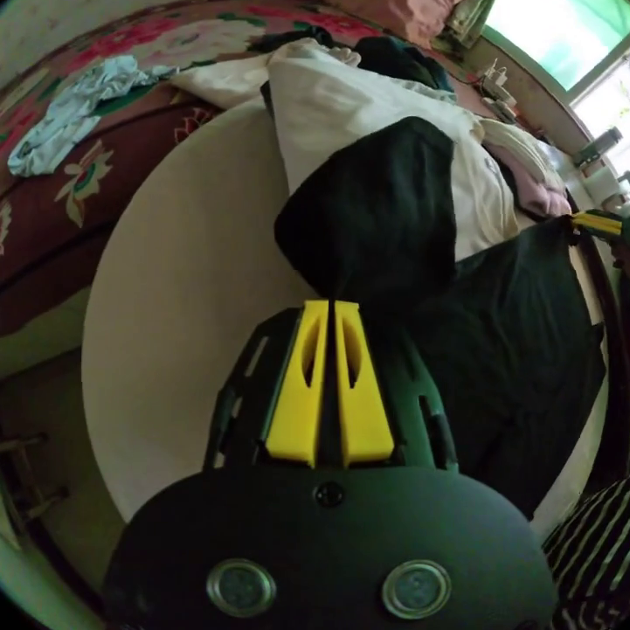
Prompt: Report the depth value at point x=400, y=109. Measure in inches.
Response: 8.3 in.

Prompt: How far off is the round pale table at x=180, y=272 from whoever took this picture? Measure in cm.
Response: 22.4 cm.

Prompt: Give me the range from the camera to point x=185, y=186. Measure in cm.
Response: 24.3 cm.

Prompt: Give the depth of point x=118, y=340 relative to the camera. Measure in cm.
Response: 19.7 cm.

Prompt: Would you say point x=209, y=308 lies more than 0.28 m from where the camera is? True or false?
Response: False.

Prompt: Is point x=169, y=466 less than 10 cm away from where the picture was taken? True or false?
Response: False.

